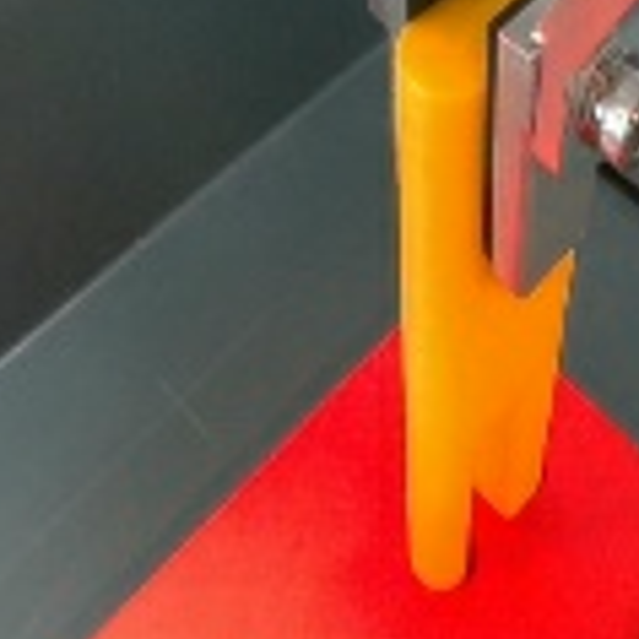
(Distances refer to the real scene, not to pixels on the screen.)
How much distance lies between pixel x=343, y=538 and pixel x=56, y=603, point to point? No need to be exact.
10cm

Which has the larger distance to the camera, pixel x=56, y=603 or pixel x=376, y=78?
pixel x=376, y=78

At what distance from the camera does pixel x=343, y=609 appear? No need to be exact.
21cm

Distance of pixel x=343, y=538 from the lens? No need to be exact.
22cm

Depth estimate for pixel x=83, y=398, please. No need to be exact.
30cm

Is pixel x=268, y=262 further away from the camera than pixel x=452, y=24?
yep

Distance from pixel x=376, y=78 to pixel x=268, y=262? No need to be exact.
9cm

